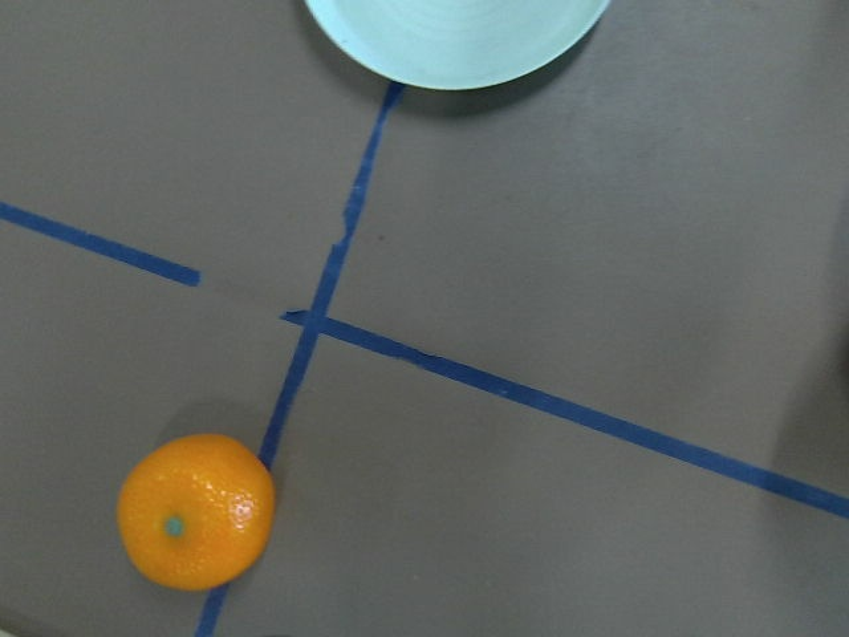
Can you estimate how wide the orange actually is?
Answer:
about 8 centimetres
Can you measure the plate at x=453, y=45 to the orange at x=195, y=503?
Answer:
about 27 centimetres
